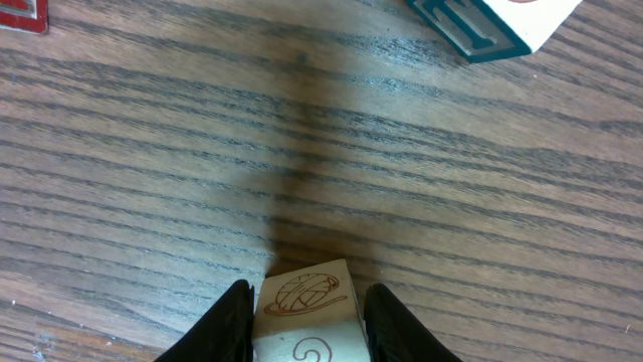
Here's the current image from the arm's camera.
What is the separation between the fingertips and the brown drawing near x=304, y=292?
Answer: 0.2 in
